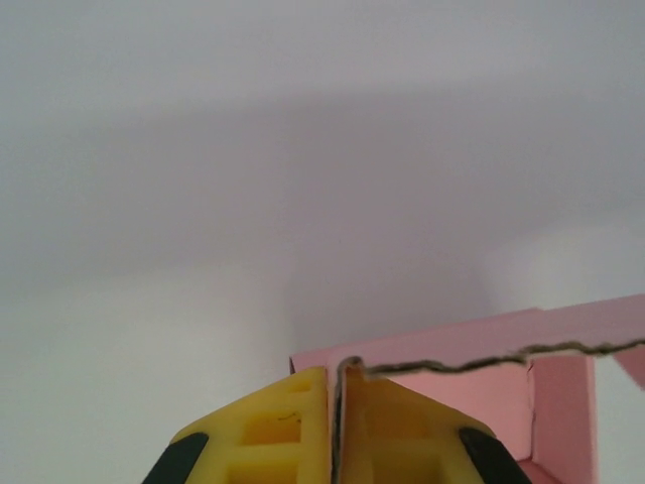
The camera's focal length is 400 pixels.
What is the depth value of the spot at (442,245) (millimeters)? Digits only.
291

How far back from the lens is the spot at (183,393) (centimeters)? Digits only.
23.6

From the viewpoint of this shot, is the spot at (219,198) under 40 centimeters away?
Yes

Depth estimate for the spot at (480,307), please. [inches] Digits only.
11.0

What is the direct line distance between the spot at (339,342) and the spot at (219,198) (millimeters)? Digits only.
129

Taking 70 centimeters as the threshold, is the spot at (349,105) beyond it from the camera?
No

